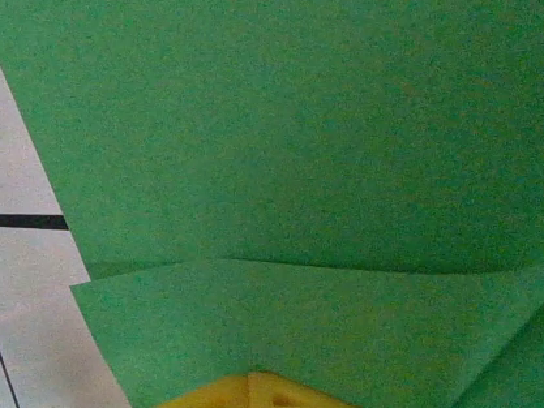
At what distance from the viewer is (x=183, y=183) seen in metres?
0.089

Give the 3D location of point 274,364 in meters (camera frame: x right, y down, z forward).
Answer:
(0.000, 0.027, 0.088)

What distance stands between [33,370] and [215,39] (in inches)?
5.66

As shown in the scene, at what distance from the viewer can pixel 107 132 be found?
0.325 ft

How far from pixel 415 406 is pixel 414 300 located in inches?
0.64

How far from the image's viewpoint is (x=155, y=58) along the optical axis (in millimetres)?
85

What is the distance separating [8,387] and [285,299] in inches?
6.42

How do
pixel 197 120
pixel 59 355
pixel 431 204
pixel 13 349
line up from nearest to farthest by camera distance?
pixel 431 204
pixel 197 120
pixel 59 355
pixel 13 349

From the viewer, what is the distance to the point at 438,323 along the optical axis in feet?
0.216

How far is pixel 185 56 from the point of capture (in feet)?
0.264

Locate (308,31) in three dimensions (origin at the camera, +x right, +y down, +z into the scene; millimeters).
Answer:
(5, -22, 66)

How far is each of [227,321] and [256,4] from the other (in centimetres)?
5.3

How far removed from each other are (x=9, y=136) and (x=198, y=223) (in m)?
0.070

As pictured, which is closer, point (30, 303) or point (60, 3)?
point (60, 3)

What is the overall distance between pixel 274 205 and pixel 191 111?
2.1 cm

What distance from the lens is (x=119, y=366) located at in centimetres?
12.0

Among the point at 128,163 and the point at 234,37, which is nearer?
the point at 234,37

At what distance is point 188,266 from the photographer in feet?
0.310

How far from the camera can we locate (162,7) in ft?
0.264

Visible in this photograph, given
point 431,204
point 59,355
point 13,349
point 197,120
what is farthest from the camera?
point 13,349

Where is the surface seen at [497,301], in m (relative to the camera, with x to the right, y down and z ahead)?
(0.026, 0.011, 0.060)

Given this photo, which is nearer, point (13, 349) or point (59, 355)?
point (59, 355)

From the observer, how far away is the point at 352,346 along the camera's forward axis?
0.248 feet
